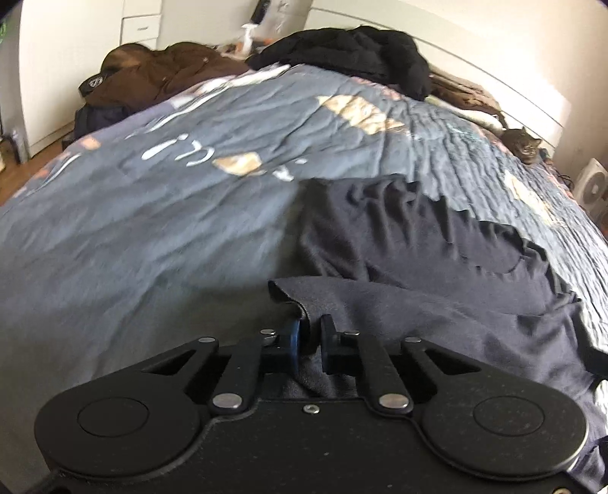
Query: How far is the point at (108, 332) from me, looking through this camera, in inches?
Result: 6.0 inches.
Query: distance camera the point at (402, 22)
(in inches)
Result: 42.5 inches.
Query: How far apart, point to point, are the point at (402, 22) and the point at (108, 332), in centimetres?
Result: 168.1 centimetres.
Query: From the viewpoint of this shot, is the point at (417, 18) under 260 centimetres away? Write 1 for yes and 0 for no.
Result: 1
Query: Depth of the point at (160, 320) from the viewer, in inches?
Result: 6.7 inches.
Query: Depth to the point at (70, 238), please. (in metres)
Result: 0.186 metres.
